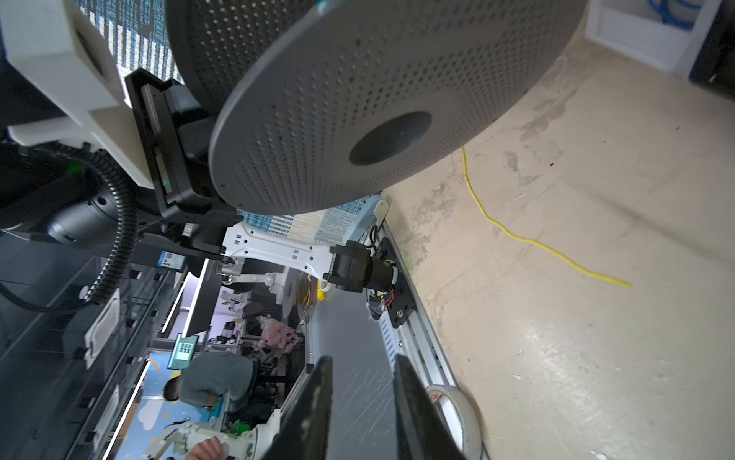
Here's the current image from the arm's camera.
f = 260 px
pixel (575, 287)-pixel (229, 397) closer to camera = pixel (575, 287)
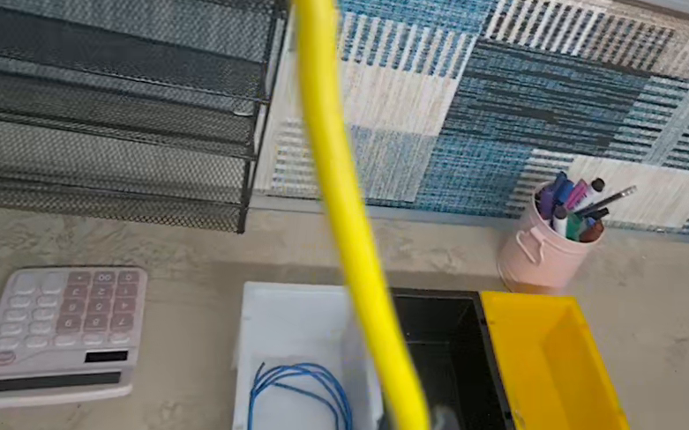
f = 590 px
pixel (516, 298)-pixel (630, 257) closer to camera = pixel (516, 298)
